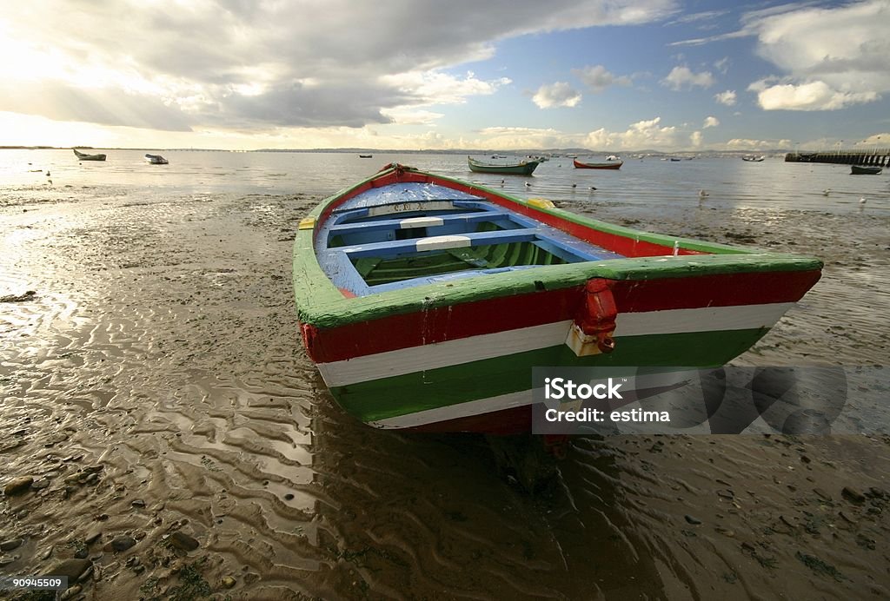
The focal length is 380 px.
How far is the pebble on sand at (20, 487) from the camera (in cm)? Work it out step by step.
Opposite edges: (2, 491), (33, 480)
Physical span ≈ 27.0 cm
Span in the image = √((33 - 2)² + (491 - 480)²) = 33 px
Distance = focal length · physical span / span in the image = 380 · 27.0 / 33 = 310.9 cm
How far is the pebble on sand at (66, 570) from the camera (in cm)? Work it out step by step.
Opposite edges: (44, 574), (91, 563)
Physical span ≈ 32.0 cm
Span in the image = √((91 - 44)² + (574 - 563)²) = 48 px
Distance = focal length · physical span / span in the image = 380 · 32.0 / 48 = 253.3 cm
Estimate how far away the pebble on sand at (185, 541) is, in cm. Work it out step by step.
Opposite edges: (169, 536), (198, 547)
Physical span ≈ 22.1 cm
Span in the image = √((198 - 169)² + (547 - 536)²) = 31 px
Distance = focal length · physical span / span in the image = 380 · 22.1 / 31 = 270.9 cm
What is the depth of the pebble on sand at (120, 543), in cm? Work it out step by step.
Opposite edges: (104, 550), (134, 538)
Physical span ≈ 23.5 cm
Span in the image = √((134 - 104)² + (550 - 538)²) = 32 px
Distance = focal length · physical span / span in the image = 380 · 23.5 / 32 = 279.1 cm
